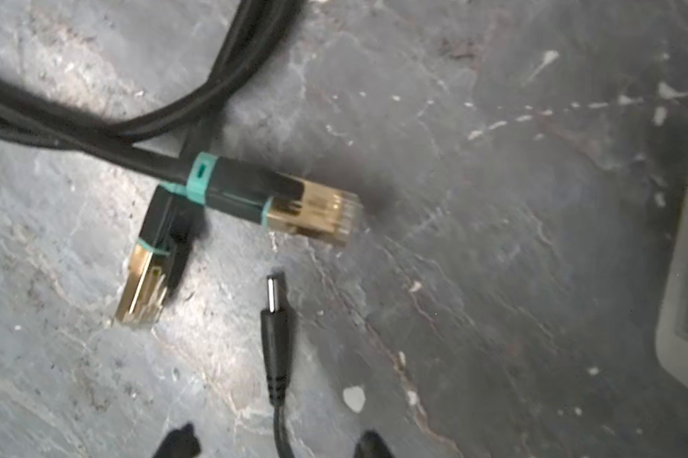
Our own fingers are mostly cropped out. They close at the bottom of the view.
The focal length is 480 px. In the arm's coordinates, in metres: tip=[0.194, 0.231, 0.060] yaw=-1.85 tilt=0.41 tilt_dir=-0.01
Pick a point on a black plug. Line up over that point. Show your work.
Black plug: at (276, 319)
Spot straight below the gripper: (289, 350)
Offset right in the image ≈ -0.004 m
Offset up in the image ≈ 0.009 m
Image right, in the arm's axes = (cos(yaw), sin(yaw)) = (cos(-1.85), sin(-1.85)) = (-0.276, -0.961)
Image up, in the arm's axes = (-sin(yaw), cos(yaw)) = (0.961, -0.276)
Move = offset right × image right + offset up × image up = -0.004 × (-0.276, -0.961) + 0.009 × (0.961, -0.276) = (0.010, 0.001) m
Goal = tip + move = (0.194, 0.231) + (0.010, 0.001) = (0.204, 0.232) m
Length of the move = √(0.010² + 0.001²) = 0.010 m
Lined up already (within 0.02 m)? 0.010 < 0.02, so yes
